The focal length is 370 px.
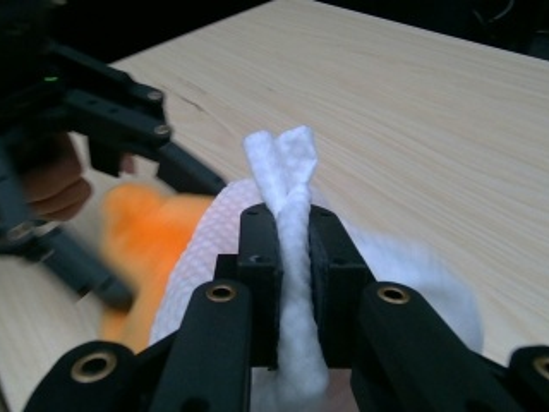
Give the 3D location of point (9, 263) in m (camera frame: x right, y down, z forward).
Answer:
(-0.203, 0.044, 0.271)

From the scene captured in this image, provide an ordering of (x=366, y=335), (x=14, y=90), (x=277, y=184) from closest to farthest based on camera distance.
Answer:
(x=366, y=335)
(x=277, y=184)
(x=14, y=90)

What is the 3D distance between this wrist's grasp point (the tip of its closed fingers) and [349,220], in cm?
18.6

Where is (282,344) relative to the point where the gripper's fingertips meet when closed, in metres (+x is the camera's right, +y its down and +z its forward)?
(0.001, 0.023, -0.033)

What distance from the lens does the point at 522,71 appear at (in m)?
0.438

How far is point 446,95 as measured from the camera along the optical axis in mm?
412

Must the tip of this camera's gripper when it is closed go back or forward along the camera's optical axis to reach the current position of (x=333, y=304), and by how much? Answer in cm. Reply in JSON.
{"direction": "back", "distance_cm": 3.7}

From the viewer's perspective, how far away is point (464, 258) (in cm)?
26.3

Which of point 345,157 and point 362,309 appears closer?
point 362,309

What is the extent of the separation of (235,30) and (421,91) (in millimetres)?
306

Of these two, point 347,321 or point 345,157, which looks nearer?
point 347,321

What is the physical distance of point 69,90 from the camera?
0.164 meters

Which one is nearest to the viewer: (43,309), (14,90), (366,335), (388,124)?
(366,335)

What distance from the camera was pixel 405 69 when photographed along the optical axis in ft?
1.494

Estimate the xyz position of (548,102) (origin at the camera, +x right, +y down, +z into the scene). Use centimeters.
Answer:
(27.5, -10.5, 39.3)

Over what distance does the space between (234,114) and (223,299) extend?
1.184 ft

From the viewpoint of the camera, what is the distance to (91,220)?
0.300m

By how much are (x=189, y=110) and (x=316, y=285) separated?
1.210ft

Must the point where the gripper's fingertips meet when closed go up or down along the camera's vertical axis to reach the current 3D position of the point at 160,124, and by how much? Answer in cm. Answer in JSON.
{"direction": "up", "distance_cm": 4.4}

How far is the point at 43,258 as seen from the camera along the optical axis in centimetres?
12.5

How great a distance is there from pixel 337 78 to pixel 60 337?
0.385 metres

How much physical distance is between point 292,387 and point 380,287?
27 mm

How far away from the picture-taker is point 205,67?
0.488 metres

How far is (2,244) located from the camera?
0.124m

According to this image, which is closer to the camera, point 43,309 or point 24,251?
point 24,251

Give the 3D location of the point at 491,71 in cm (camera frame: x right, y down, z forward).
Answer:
(24.7, -15.4, 44.2)

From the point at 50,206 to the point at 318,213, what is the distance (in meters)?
0.160
